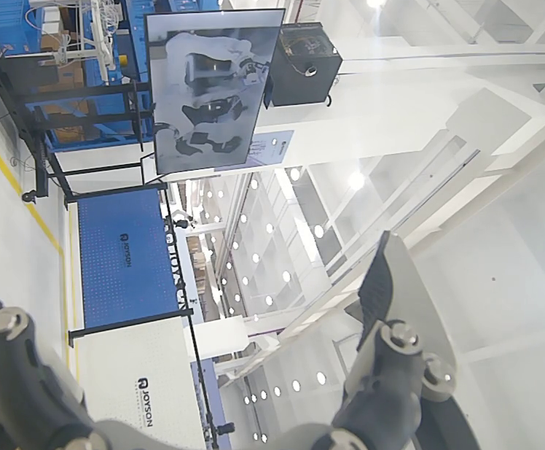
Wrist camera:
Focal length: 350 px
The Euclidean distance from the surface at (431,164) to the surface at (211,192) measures 13 ft.
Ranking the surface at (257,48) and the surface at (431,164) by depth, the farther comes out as the surface at (431,164).
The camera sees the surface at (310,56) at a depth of 10 ft.
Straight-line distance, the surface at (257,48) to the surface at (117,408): 10 ft.
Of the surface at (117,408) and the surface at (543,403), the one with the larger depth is the surface at (543,403).
